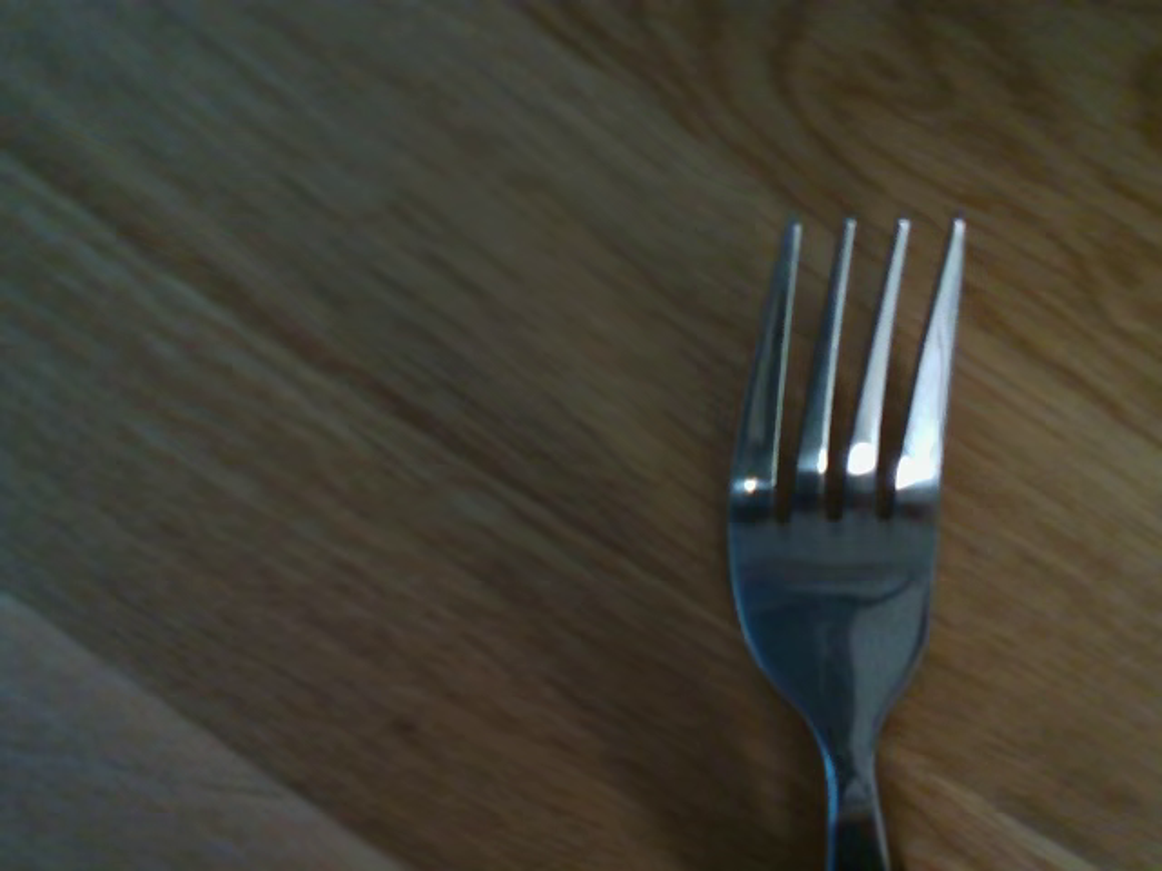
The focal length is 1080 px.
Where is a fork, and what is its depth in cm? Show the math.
Position in the image: (832, 590)
Edges: (729, 527), (935, 547)
Apparent span = √((935 - 729)² + (547 - 527)²) = 207 px
Physical span ≈ 2.7 cm
Distance from the camera = focal length · physical span / apparent span = 1080 · 2.7 / 207 = 14.1 cm
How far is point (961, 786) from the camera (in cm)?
15.1
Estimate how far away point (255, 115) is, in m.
0.15
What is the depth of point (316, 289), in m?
0.15
